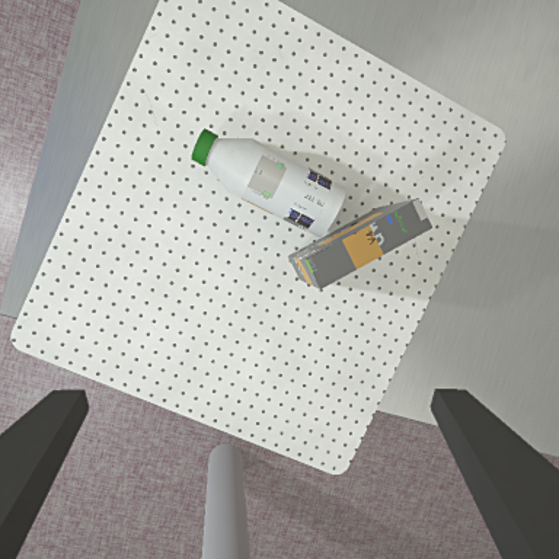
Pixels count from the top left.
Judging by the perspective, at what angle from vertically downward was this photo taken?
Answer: About 10°
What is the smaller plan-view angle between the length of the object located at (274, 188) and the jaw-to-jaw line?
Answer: About 25°
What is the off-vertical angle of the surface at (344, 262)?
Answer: About 90°
